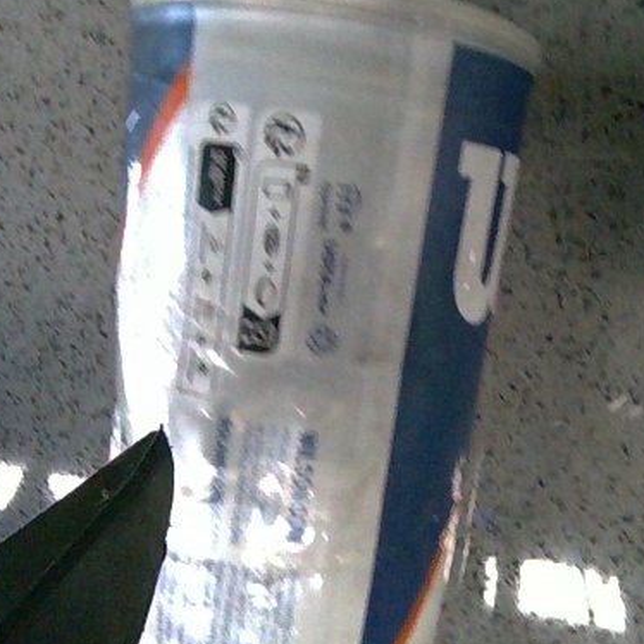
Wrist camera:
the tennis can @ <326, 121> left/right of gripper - Left
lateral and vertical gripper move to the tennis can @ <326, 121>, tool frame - 2 cm left, 4 cm up
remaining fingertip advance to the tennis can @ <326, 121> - 2 cm
